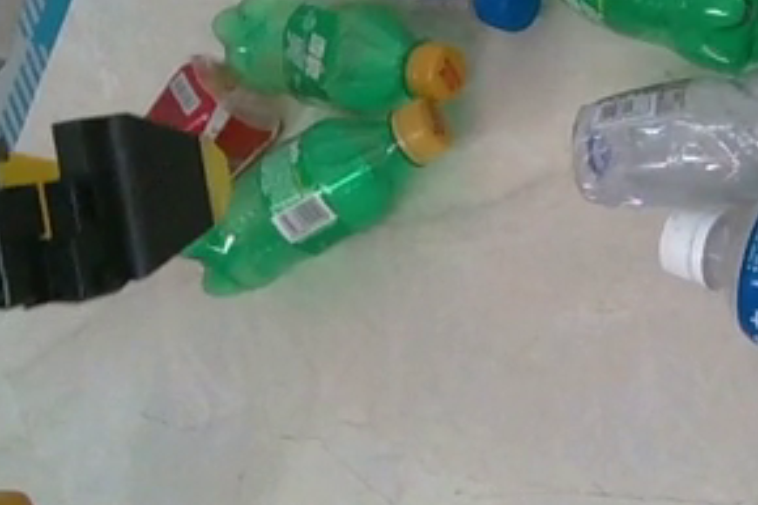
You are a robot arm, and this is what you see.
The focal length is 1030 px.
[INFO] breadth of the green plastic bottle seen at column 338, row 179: 6 centimeters.
